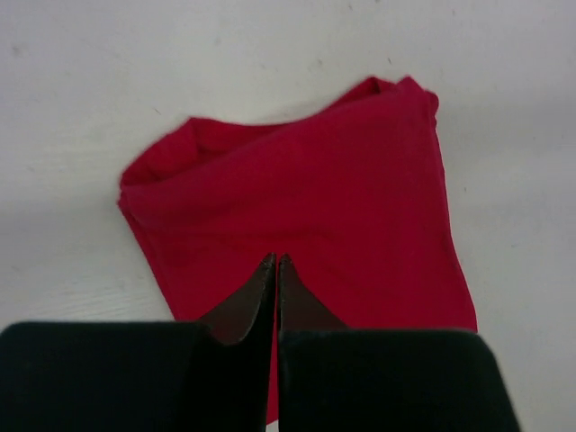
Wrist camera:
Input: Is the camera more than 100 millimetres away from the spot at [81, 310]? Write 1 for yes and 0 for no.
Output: 1
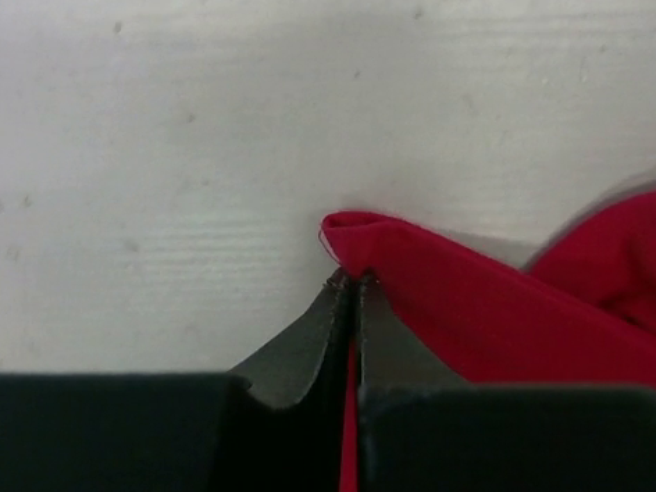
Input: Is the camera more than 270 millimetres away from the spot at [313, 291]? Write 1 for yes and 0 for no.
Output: 0
